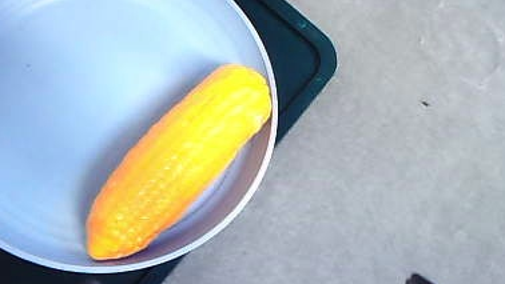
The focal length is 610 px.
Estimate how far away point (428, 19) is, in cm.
46.1
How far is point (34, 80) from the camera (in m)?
0.372
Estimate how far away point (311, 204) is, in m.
0.393
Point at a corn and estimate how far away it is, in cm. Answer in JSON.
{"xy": [187, 148], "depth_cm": 33.4}
